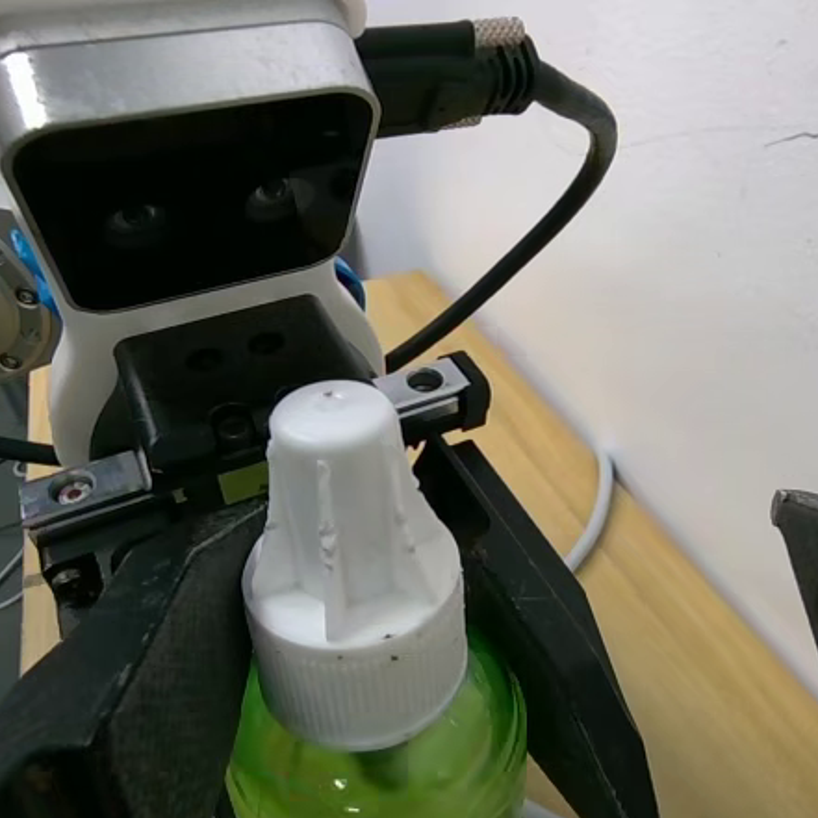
Give me a length estimate for the white cap at (353, 559). Measure in centimetres. Format: JSON
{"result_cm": 4.5}
Would you say the white cap at (353, 559) is wider than 1 cm? Format: JSON
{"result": true}
Find the distance between the white cap at (353, 559) and the camera. Measure in centimetres. Format: JSON
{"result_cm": 8.4}
